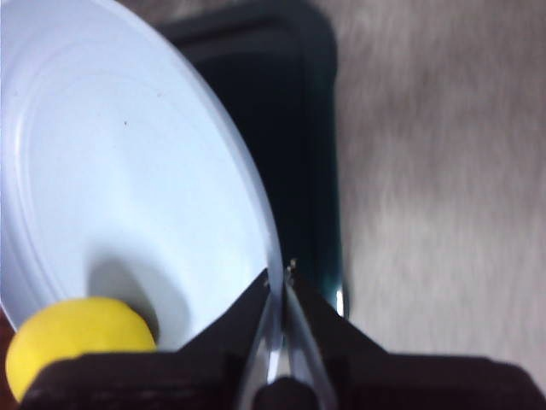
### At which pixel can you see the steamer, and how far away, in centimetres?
Not in frame

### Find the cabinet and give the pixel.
Cabinet not visible

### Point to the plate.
(129, 171)

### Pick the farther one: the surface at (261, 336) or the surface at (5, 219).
The surface at (5, 219)

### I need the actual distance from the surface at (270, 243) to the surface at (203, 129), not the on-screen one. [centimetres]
5.1 cm

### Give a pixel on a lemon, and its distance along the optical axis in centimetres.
(78, 342), 16.7 cm

